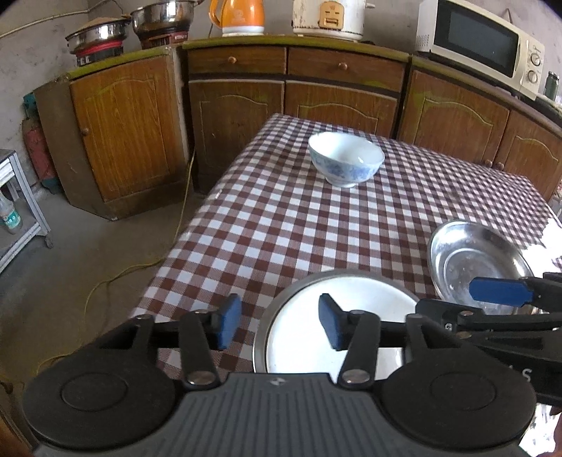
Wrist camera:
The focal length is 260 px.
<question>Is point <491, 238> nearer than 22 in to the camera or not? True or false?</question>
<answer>true</answer>
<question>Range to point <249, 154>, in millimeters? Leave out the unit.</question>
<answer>482</answer>
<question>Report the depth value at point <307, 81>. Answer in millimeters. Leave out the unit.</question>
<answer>721</answer>
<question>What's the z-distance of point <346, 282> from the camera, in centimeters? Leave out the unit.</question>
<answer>23.5</answer>
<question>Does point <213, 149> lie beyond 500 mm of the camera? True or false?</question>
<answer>true</answer>
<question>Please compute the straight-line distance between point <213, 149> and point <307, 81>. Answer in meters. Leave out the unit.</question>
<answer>0.464</answer>
